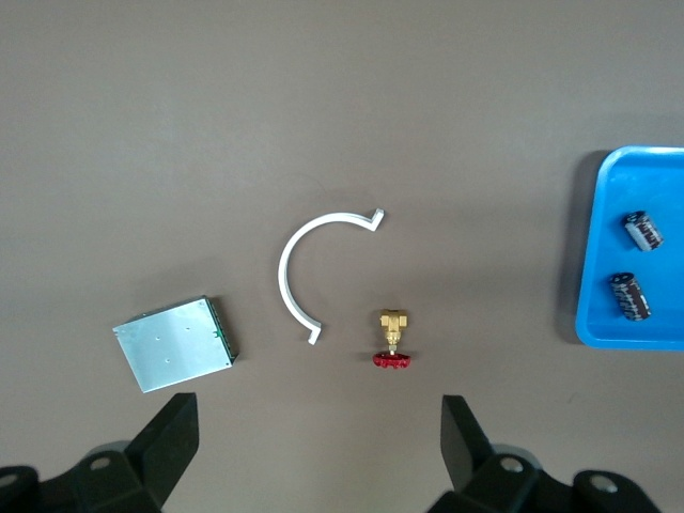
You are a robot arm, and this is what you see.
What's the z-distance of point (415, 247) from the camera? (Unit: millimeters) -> 553 mm
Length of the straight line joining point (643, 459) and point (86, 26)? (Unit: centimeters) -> 97.0 cm
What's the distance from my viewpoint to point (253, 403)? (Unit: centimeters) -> 59.6 cm
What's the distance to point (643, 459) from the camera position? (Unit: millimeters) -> 620 mm
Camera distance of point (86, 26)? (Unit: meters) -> 0.498 m
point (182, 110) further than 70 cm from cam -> no
